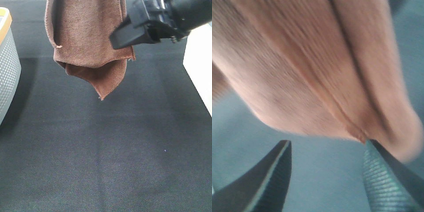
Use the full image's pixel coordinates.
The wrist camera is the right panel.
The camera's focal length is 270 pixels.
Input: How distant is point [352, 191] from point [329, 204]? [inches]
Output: roughly 1.4 inches
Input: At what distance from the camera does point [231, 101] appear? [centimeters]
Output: Its depth is about 50.6 centimeters.
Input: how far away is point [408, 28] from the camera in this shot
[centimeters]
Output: Maybe 44.5 centimeters.
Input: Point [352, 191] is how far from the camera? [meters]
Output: Looks like 0.359 meters.
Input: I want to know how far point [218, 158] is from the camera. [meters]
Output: That's 0.462 meters.
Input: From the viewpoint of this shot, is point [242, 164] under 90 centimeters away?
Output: yes
